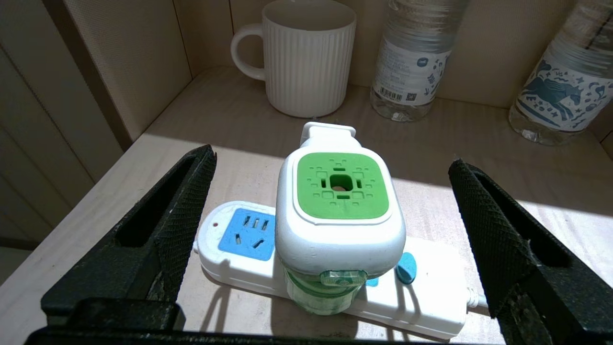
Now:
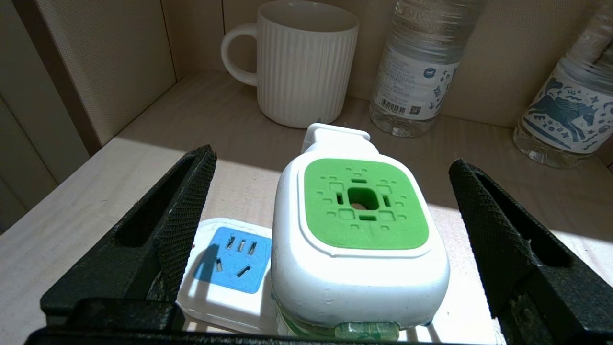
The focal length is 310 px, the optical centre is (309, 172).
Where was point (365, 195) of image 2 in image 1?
[344, 180]
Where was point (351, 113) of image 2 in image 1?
[354, 100]
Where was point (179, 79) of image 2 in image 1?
[194, 76]
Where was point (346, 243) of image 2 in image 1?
[326, 215]
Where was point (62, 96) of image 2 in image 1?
[97, 101]
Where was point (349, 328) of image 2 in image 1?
[330, 275]
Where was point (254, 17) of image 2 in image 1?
[259, 17]
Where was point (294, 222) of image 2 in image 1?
[289, 202]
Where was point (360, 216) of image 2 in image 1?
[337, 196]
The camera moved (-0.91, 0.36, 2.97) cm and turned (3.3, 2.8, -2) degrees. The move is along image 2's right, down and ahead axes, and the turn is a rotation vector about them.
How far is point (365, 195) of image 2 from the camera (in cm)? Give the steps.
Same point in image 1: (344, 180)
Lens distortion: small
With the camera's turn undone = (344, 180) rotated by (-3.3, -2.8, 2) degrees = (328, 199)
Parallax in x = 328 − 365 = -37 px
Pixels from centre = 328 − 309 = 19 px
Depth = (focal length × move right − pixels from centre × move ahead) ÷ parallax = (310 × (-0.91) − 19 × 2.97) ÷ (-37) = (-282.1 − 56.43) ÷ (-37) = -338.53 ÷ (-37) = 9.1 cm
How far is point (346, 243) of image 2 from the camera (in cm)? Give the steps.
Same point in image 1: (326, 215)
Lens distortion: small
With the camera's turn undone = (326, 215) rotated by (-3.3, -2.8, 2) degrees = (309, 234)
Parallax in x = 309 − 346 = -37 px
Pixels from centre = 309 − 309 = 0 px
Depth = (focal length × move right − pixels from centre × move ahead) ÷ parallax = (310 × (-0.91) − 0 × 2.97) ÷ (-37) = (-282.1 − 0) ÷ (-37) = -282.1 ÷ (-37) = 7.6 cm
